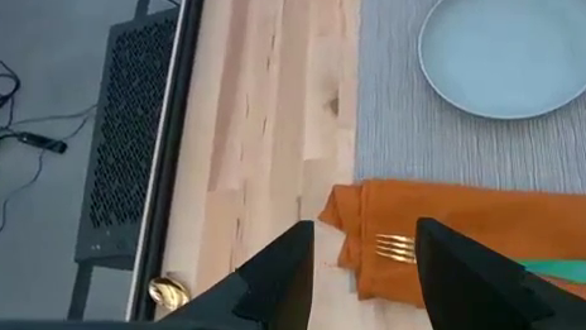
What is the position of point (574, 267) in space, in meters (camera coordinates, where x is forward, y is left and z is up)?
(0.354, -0.261, -0.095)

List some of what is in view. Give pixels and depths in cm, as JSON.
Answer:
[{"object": "green handle", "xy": [563, 271], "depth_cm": 35.7}]

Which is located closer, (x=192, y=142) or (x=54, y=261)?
(x=192, y=142)

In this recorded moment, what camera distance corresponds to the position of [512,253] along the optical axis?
1.246 feet

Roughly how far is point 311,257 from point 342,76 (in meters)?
0.47

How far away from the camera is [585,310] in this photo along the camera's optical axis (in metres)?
0.06

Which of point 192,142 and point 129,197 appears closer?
point 192,142

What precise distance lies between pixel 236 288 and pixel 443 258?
0.04m

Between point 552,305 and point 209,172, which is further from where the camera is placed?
point 209,172

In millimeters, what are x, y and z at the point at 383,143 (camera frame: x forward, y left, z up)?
(481, -108, 26)

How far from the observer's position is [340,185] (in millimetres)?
471

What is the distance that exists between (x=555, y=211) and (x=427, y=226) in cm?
35.8

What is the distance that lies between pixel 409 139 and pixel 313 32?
0.22 meters

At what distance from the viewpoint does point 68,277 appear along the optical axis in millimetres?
1594

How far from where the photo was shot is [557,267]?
360mm

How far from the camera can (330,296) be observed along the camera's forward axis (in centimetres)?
44.4

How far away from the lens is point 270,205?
50.8 centimetres

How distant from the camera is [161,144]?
0.58 meters
